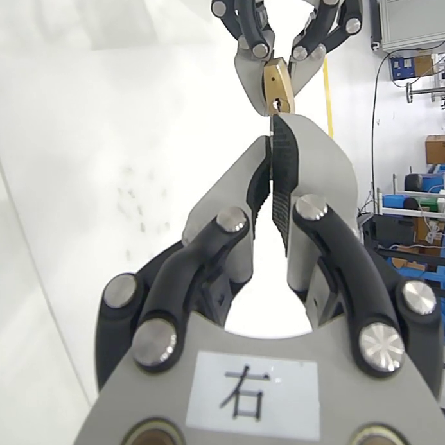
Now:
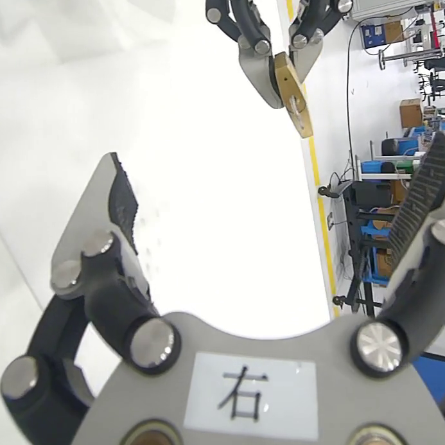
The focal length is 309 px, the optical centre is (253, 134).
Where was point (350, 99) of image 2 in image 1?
[374, 130]
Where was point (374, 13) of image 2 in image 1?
[405, 46]
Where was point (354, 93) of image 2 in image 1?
[378, 124]
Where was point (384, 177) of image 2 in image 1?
[407, 213]
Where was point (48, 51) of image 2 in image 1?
[87, 35]
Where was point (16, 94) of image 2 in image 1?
[50, 72]
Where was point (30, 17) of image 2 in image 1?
[73, 0]
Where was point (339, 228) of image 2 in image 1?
hidden
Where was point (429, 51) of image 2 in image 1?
out of view
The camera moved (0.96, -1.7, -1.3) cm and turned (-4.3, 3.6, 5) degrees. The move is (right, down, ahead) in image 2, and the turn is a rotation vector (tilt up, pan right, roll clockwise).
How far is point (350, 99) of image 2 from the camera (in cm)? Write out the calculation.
Match in image 1: (374, 130)
Lens distortion: small
Without the rotation = (374, 130) rotated by (4.3, -3.6, -5) degrees = (351, 98)
Shift in x = 351 − 350 = 1 px, too small to triangulate
Depth by eye ≈ 318.2 cm
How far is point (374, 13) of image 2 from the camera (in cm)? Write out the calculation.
Match in image 1: (405, 46)
Lens distortion: small
Without the rotation = (405, 46) rotated by (4.3, -3.6, -5) degrees = (376, 11)
Shift in x = 376 − 374 = 2 px, too small to triangulate
Depth by eye ≈ 305.9 cm
